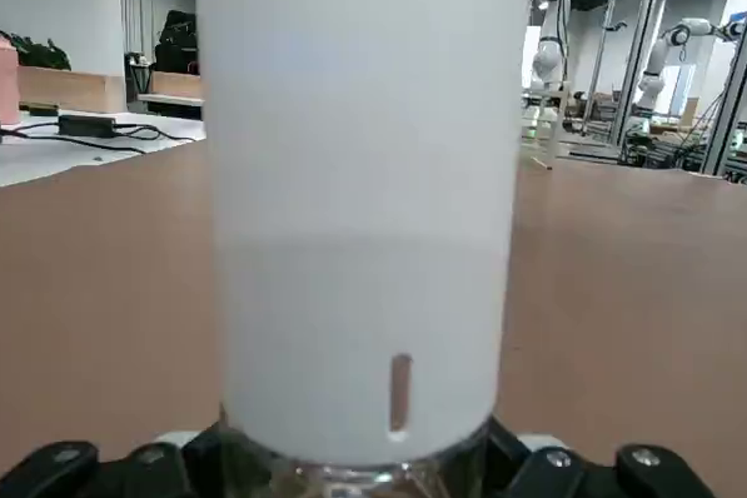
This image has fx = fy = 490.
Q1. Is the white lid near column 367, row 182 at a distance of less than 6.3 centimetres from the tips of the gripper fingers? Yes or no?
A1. No.

